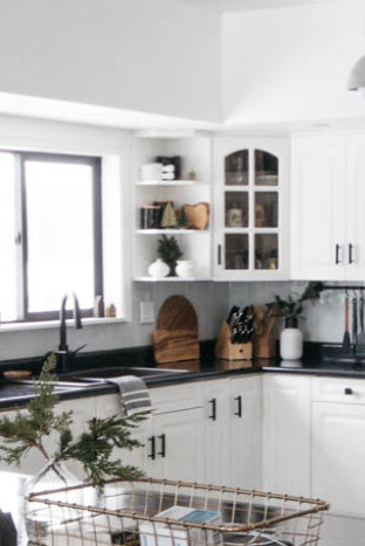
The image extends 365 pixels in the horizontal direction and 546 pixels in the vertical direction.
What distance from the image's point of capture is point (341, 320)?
7.09 metres

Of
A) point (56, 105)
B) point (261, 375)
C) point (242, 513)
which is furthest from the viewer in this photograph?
point (261, 375)

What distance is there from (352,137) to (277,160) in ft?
1.45

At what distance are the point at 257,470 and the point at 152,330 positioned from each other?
0.98m

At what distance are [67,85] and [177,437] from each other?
5.89 ft

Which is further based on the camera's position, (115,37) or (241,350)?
(241,350)

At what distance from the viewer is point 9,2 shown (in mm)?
5173

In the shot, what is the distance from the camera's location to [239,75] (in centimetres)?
645

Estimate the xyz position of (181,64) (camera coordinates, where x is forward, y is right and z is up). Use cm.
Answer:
(619, 0, 99)

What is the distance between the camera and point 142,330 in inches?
272

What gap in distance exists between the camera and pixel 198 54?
6.32 metres

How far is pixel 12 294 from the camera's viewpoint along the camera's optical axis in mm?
6187

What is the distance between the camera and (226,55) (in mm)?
6491

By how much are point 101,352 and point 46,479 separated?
375 centimetres

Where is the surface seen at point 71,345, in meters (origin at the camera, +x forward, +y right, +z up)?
(6.44, -0.56, -0.37)

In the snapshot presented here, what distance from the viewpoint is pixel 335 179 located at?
21.7 ft

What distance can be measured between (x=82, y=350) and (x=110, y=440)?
3503 mm

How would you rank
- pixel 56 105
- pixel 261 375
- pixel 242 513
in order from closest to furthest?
pixel 242 513, pixel 56 105, pixel 261 375

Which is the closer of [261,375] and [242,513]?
[242,513]

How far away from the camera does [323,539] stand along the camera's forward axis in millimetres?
2606

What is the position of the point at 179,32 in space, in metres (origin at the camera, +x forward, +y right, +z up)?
(6.18, -0.01, 1.15)

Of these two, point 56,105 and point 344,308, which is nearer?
point 56,105

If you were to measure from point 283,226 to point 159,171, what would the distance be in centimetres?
72
